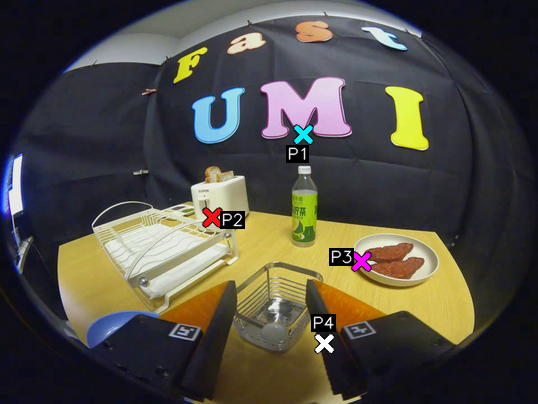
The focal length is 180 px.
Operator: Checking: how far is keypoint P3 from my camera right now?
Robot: 29.2 cm
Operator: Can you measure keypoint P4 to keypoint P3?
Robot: 27.0 cm
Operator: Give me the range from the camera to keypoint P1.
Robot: 62.4 cm
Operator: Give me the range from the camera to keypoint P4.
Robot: 6.5 cm
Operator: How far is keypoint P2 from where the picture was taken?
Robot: 50.0 cm
